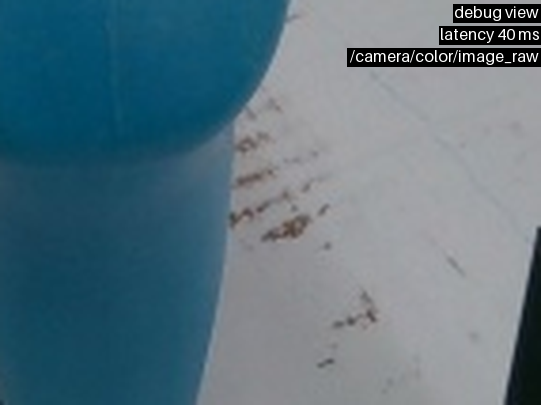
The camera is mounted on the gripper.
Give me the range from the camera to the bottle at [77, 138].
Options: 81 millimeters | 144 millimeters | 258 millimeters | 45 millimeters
81 millimeters
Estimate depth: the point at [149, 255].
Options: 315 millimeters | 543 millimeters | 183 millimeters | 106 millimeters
106 millimeters
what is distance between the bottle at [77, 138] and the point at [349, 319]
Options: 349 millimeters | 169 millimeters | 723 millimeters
169 millimeters
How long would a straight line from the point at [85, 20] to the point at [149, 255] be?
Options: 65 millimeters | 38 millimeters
38 millimeters
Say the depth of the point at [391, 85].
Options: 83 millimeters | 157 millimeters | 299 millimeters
299 millimeters
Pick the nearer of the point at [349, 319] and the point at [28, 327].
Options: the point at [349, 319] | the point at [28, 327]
the point at [28, 327]
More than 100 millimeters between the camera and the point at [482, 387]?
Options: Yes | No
Yes
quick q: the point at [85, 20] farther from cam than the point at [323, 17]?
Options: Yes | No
No
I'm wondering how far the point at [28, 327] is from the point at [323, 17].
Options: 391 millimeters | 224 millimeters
224 millimeters
